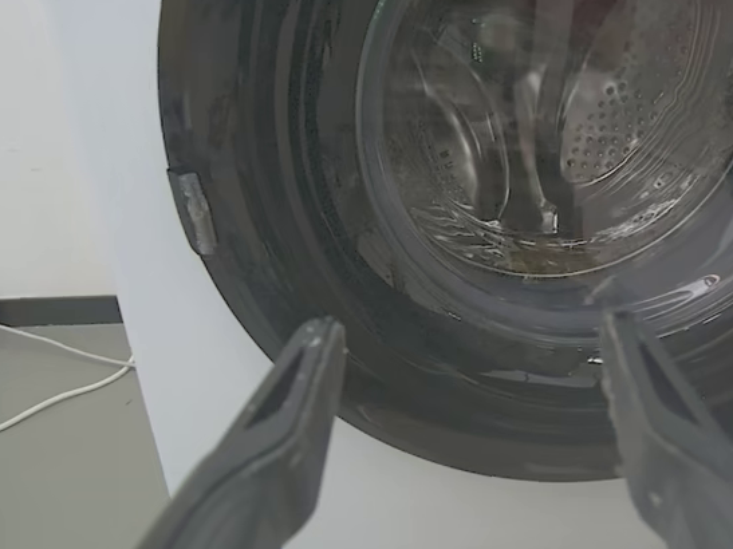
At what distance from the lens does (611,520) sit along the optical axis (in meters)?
0.555

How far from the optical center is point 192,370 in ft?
1.580

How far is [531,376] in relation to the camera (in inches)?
17.79

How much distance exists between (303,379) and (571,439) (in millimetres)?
411

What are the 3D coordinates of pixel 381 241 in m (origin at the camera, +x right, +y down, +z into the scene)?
(0.010, -0.021, 0.425)

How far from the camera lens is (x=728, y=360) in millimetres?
428

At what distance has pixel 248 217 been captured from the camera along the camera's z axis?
39.1 centimetres

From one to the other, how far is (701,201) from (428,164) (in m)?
0.204

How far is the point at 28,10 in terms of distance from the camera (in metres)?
0.964

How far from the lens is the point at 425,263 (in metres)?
0.443

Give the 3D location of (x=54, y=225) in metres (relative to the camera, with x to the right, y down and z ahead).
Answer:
(-0.493, -0.078, 1.158)

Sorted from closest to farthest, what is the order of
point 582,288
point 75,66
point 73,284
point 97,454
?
point 75,66
point 582,288
point 97,454
point 73,284

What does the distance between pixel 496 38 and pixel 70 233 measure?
37.25 inches

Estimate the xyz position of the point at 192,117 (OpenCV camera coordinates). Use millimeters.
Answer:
(-88, -82, 365)

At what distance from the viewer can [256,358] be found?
1.543 ft

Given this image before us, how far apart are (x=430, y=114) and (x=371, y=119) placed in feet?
0.145

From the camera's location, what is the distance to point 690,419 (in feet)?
0.239

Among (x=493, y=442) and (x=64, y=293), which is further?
(x=64, y=293)

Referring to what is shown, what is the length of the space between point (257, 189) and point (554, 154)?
0.199 metres

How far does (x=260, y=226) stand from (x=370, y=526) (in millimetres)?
300

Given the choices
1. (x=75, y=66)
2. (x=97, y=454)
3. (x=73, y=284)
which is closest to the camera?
(x=75, y=66)

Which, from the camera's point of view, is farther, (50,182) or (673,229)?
(50,182)

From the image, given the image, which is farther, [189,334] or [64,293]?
[64,293]
